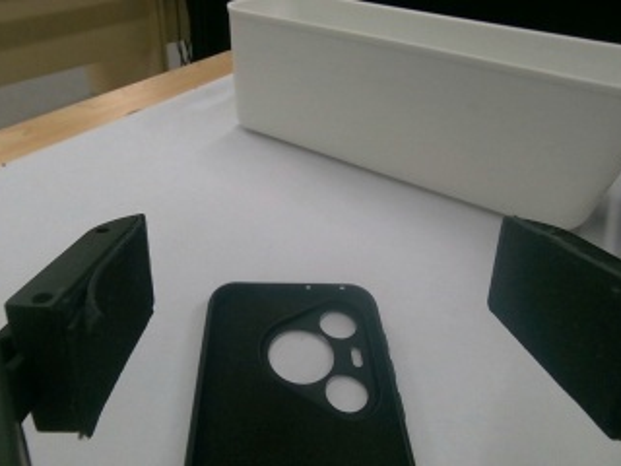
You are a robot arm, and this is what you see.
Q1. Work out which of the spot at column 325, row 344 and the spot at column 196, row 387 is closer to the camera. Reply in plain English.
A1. The spot at column 196, row 387 is closer.

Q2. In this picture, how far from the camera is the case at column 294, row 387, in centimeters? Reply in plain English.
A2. Somewhere near 17.4 cm.

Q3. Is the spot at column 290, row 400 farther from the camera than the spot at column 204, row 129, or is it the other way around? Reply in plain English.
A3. Farther: the spot at column 204, row 129

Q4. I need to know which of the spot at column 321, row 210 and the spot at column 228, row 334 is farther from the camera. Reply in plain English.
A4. I think the spot at column 321, row 210.

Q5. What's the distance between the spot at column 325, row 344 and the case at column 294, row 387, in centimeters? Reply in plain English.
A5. It comes to 2.7 cm.

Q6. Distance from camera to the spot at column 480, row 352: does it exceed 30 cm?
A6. no

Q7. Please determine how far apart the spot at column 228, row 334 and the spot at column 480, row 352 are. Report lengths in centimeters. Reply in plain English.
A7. roughly 11.7 cm

